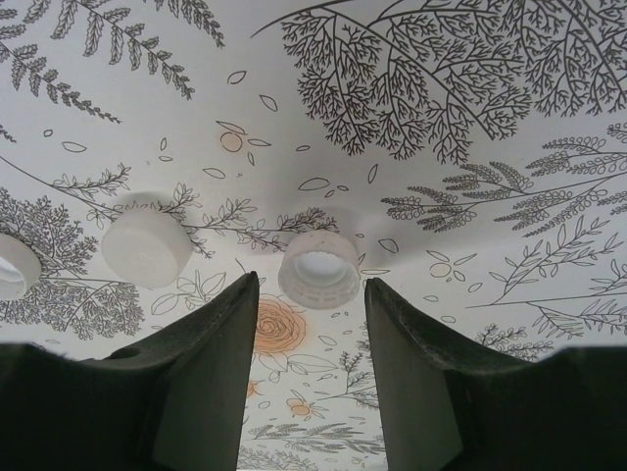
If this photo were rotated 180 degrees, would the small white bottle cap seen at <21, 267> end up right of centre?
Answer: Yes
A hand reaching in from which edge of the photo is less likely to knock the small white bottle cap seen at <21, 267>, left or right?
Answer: Right
